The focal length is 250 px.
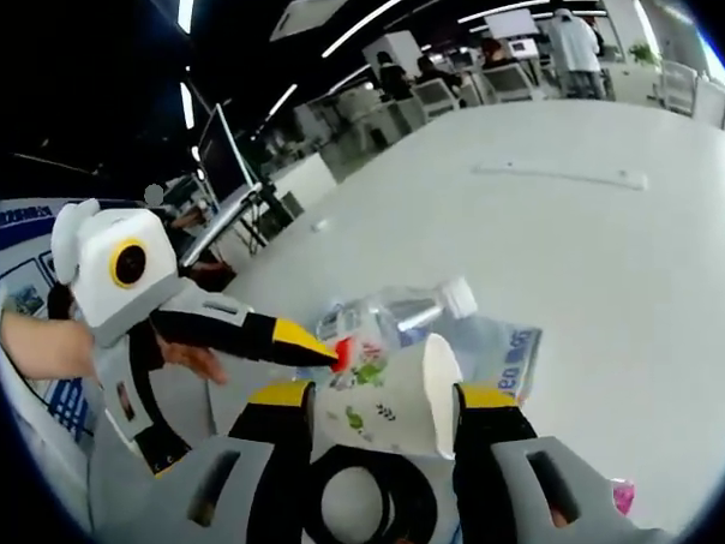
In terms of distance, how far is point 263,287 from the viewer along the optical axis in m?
0.475

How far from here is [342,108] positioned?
4479 mm

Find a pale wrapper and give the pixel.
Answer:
(504, 354)

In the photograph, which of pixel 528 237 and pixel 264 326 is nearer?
pixel 264 326

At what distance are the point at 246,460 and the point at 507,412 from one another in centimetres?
8.7

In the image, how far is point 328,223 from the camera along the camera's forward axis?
0.533 m

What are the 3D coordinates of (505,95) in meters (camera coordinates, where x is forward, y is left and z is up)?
(1.711, -1.347, 1.718)

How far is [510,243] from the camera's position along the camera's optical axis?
9.26 inches

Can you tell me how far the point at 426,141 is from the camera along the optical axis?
669 mm

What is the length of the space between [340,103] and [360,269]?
5.382 m

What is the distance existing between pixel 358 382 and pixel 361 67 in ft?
19.717

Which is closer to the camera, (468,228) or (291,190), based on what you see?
(468,228)

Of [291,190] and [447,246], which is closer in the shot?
[447,246]

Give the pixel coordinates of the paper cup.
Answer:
(388, 402)

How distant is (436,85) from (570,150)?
8.856 feet

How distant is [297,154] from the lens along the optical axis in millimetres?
4618

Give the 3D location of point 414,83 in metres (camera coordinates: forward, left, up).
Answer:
(2.393, -0.588, 2.277)

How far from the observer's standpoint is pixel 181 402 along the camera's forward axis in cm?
33.7

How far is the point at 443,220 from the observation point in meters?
0.328
